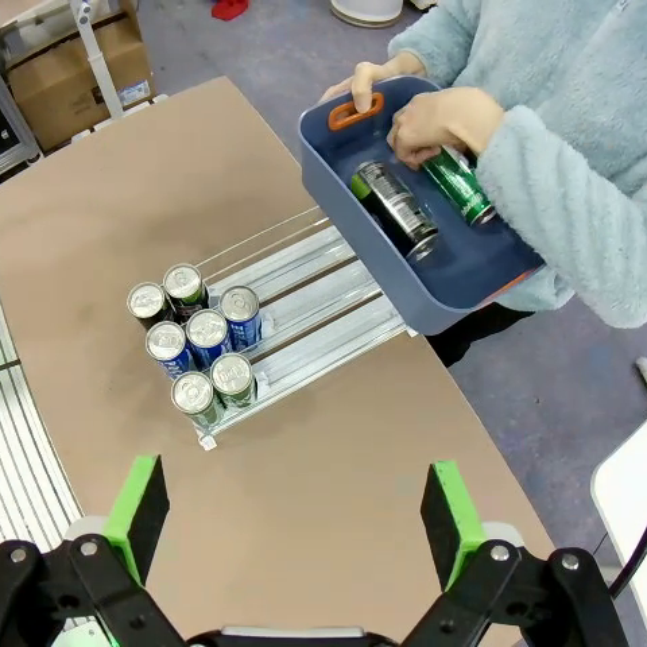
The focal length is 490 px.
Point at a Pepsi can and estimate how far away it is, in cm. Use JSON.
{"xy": [240, 303], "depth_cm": 61.7}
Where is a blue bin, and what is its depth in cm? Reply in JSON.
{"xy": [483, 259], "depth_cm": 55.1}
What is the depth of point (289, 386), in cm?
72.1
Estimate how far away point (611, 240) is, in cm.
37.4
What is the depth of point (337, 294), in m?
0.770
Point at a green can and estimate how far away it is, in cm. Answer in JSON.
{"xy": [450, 171], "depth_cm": 52.8}
